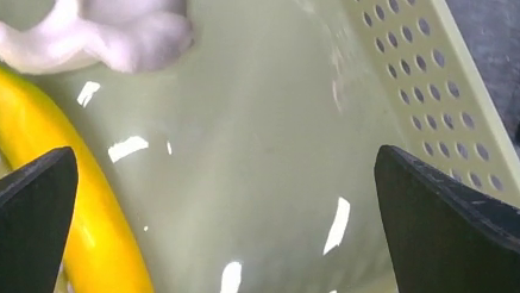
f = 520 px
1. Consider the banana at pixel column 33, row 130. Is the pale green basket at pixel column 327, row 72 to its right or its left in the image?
right
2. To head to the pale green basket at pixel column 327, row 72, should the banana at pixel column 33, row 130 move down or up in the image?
up
